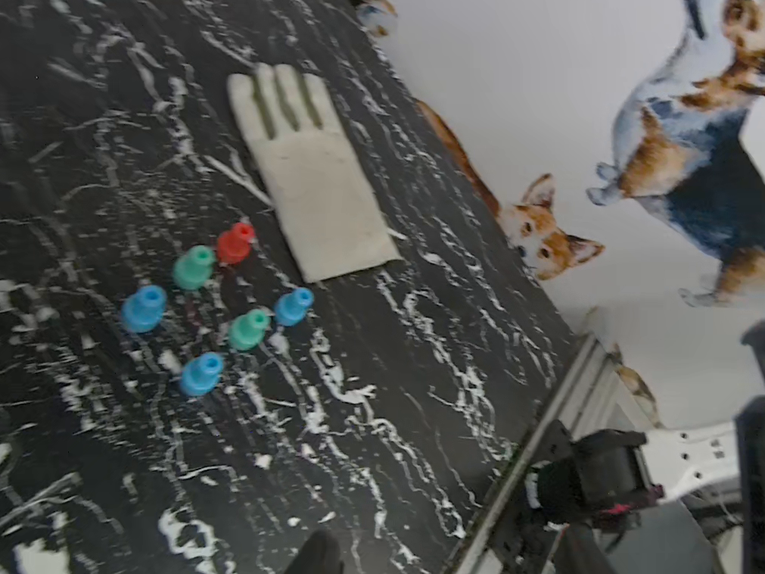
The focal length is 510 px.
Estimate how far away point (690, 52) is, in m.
0.615
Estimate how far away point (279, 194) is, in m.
0.527
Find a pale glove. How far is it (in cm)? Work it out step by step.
Location: (310, 172)
Opposite edges: (267, 65), (353, 272)
Size in the image = √((353 - 267)² + (272 - 65)²) = 224 px
Actual size ≈ 24.6 cm
Depth = focal length · actual size / size in the image = 510 · 24.6 / 224 = 56.0 cm
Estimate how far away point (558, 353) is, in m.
0.740
